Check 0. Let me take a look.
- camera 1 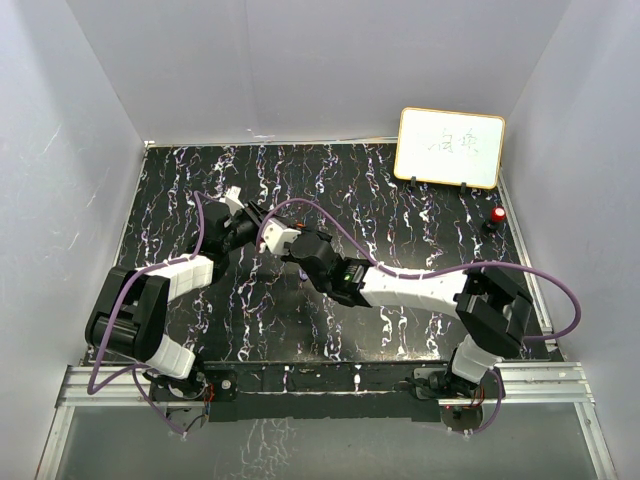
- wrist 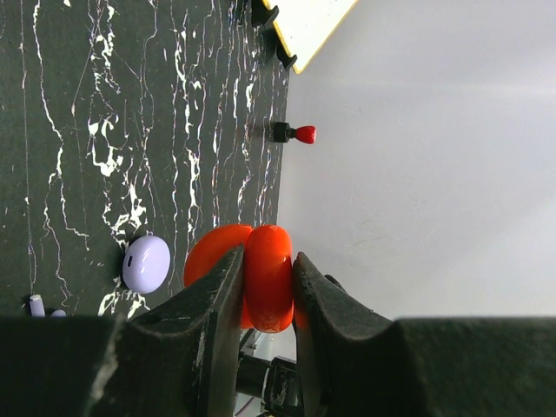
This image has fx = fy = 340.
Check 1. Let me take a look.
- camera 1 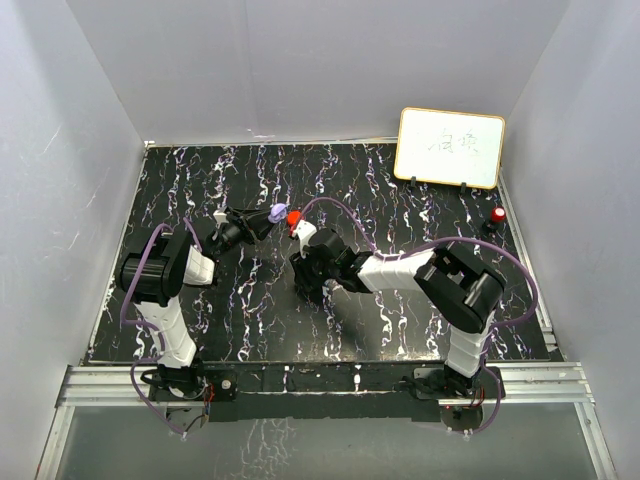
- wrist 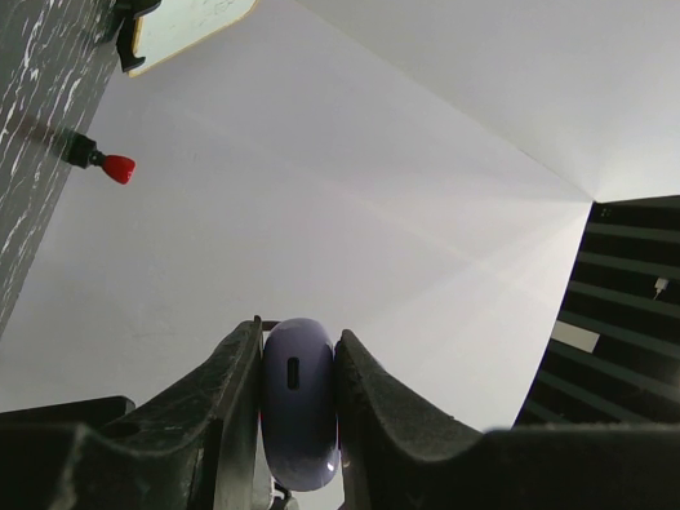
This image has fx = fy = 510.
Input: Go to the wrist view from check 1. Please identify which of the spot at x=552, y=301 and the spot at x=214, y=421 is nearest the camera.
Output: The spot at x=214, y=421
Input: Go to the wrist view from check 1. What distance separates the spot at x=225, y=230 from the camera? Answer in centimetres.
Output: 81.2 cm
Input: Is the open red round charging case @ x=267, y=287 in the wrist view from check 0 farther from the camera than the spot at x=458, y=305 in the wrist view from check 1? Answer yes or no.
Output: No
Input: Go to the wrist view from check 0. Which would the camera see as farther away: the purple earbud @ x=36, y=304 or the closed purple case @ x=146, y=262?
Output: The closed purple case
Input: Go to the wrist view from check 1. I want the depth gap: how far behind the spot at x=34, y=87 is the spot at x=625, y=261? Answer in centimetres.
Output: 197.8 cm
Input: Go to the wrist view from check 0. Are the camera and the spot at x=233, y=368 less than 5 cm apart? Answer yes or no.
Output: No
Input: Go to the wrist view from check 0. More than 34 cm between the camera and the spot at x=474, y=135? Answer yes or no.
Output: Yes
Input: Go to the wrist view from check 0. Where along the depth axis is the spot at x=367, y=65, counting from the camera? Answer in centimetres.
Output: 71.2 cm
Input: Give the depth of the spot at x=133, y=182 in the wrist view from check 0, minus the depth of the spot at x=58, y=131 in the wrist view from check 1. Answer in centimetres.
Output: -20.4 cm
